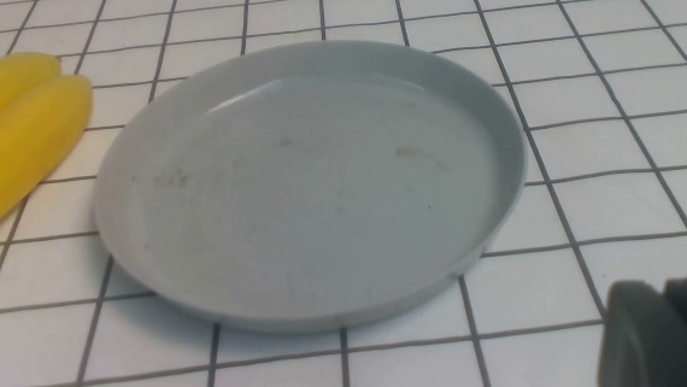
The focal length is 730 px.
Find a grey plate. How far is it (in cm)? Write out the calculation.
Location: (307, 181)
Edges: (95, 186), (522, 186)
Size in the image = 522 - 95 = 427 px
Actual size ~ 18.5 cm
Distance from the camera = focal length * actual size / size in the image = 730 * 18.5 / 427 = 31.6 cm
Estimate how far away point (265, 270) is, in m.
0.300
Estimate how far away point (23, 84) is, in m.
0.378
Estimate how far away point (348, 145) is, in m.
0.359
